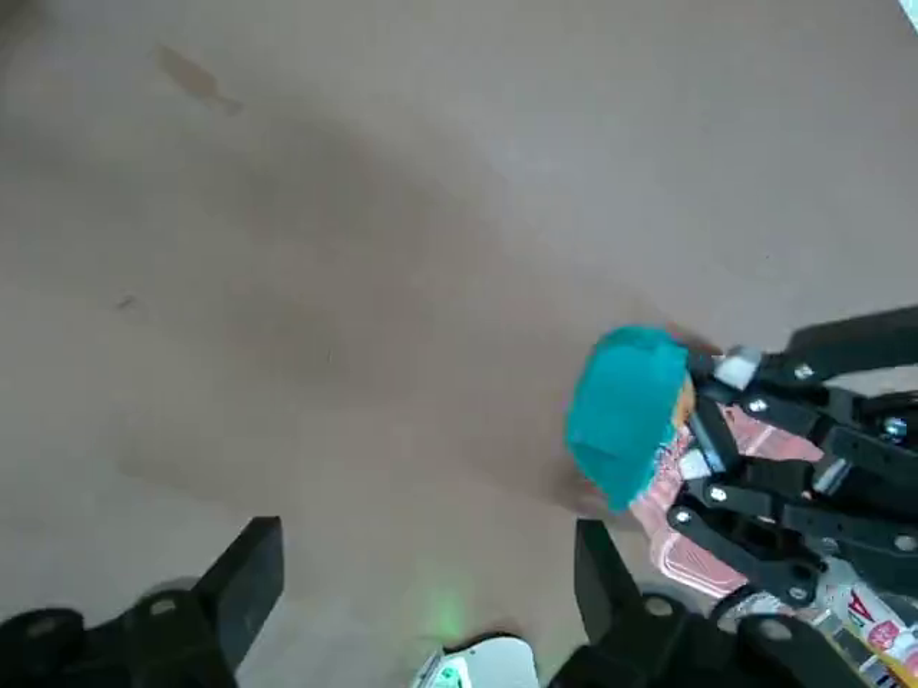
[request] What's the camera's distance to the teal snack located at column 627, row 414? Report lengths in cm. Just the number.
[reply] 23.3
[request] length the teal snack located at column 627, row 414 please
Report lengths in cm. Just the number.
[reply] 7.2
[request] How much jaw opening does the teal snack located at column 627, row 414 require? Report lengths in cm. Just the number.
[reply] 4.7
